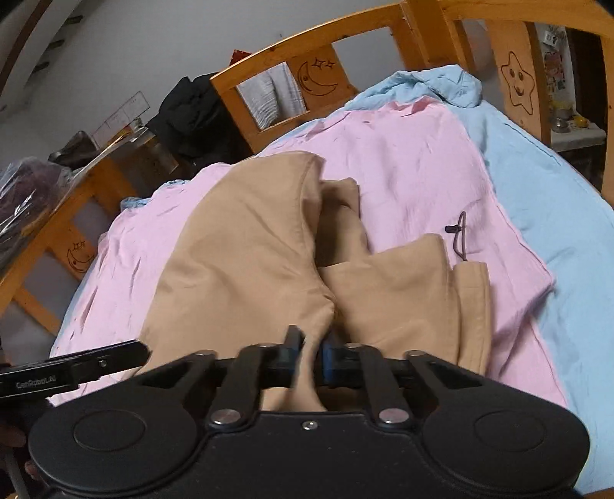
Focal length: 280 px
> Okay, the point at (x=514, y=203) versus the point at (x=115, y=298): which one's closer to the camera?
point at (x=514, y=203)
> Which has the larger distance to the camera, the point at (x=94, y=123) or the dark drawstring near (x=459, y=238)?
point at (x=94, y=123)
> How far is the point at (x=185, y=187) from where the picture was taken (inches)?
27
> Depth reading at the light blue sheet near (x=545, y=184) (inches)?
10
> In this image, which is closer: the point at (x=429, y=195) or the point at (x=79, y=256)?
point at (x=429, y=195)
